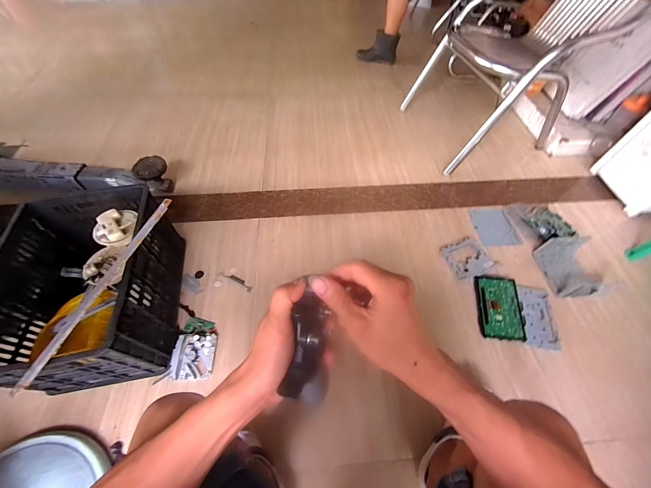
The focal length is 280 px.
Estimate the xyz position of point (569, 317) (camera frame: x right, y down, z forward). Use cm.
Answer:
(75.2, 22.6, 85.1)

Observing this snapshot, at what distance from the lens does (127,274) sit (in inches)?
25.00

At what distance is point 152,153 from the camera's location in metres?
1.277

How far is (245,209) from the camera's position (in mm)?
1104

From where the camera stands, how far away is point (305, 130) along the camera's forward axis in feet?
4.571

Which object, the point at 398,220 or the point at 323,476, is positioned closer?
the point at 323,476

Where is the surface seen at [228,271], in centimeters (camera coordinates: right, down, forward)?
(-33.5, 9.5, 95.5)

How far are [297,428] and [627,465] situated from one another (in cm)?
82.2

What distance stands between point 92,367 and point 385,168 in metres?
1.175

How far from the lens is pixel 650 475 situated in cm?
67.5

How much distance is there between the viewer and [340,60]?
191.7 cm

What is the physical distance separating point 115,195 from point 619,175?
1.761 metres

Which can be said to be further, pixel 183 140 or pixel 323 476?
pixel 183 140

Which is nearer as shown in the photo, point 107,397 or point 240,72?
point 107,397

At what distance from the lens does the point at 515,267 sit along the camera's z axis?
96.1cm

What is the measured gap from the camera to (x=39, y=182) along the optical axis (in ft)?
3.349

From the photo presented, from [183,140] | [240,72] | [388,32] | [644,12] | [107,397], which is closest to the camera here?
[107,397]

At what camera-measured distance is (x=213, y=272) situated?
946mm

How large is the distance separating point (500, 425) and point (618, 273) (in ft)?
3.629

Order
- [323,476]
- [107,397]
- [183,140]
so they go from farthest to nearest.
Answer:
[183,140], [107,397], [323,476]

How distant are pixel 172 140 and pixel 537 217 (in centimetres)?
161.9

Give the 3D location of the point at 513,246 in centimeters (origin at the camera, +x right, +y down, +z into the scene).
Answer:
(68.2, 0.9, 100.5)

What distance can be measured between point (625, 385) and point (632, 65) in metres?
1.191
